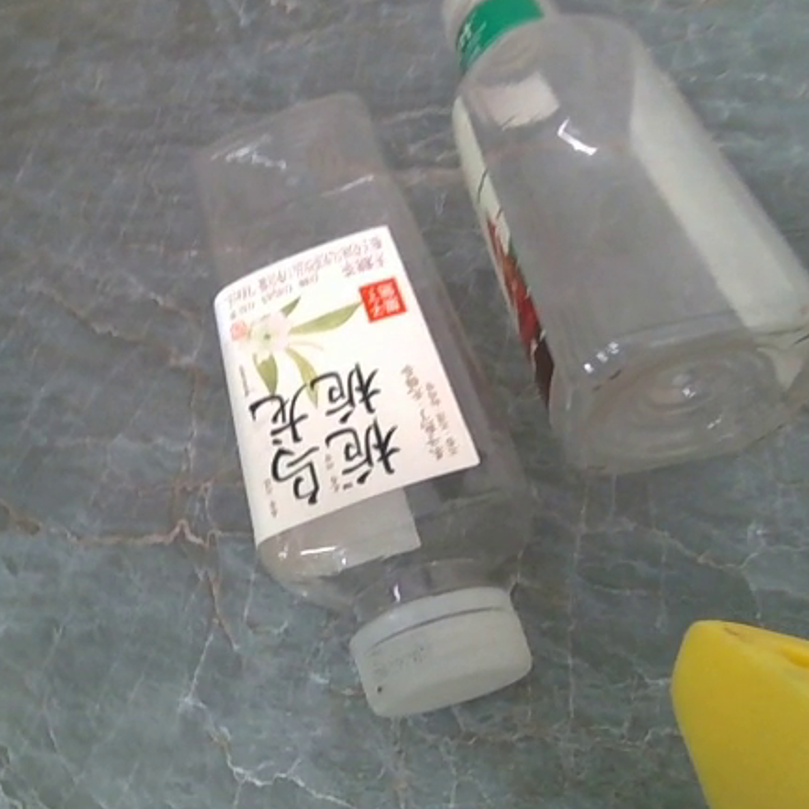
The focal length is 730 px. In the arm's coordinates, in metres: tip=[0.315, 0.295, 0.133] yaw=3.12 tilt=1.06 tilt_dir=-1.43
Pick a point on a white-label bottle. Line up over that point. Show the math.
White-label bottle: at (348, 434)
Spot straight below the gripper: (434, 756)
Offset right in the picture: about -0.008 m
Offset up in the picture: about 0.068 m
Picture right, in the arm's axes = (cos(yaw), sin(yaw)) = (cos(3.12), sin(3.12)) = (-1.000, 0.022)
Picture up, in the arm's axes = (-sin(yaw), cos(yaw)) = (-0.022, -1.000)
Move = offset right * picture right + offset up * picture up = -0.008 * (-1.000, 0.022) + 0.068 * (-0.022, -1.000) = (0.007, -0.068) m
Target = tip + move = (0.315, 0.295) + (0.007, -0.068) = (0.322, 0.227) m
Distance to move = sqrt(0.007^2 + (-0.068)^2) = 0.068 m
Lined up before the move (within 0.02 m)? 0.068 >= 0.02, so no
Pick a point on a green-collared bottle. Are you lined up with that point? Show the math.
Green-collared bottle: at (639, 256)
Spot straight below the gripper: (434, 756)
Offset right in the picture: about 0.067 m
Offset up in the picture: about 0.099 m
Picture right, in the arm's axes = (cos(yaw), sin(yaw)) = (cos(3.12), sin(3.12)) = (-1.000, 0.022)
Picture up, in the arm's axes = (-sin(yaw), cos(yaw)) = (-0.022, -1.000)
Move = offset right * picture right + offset up * picture up = 0.067 * (-1.000, 0.022) + 0.099 * (-0.022, -1.000) = (-0.069, -0.098) m
Target = tip + move = (0.315, 0.295) + (-0.069, -0.098) = (0.246, 0.197) m
Distance to move = sqrt((-0.069)^2 + (-0.098)^2) = 0.120 m
Lined up (within 0.02 m)? 0.120 >= 0.02, so no
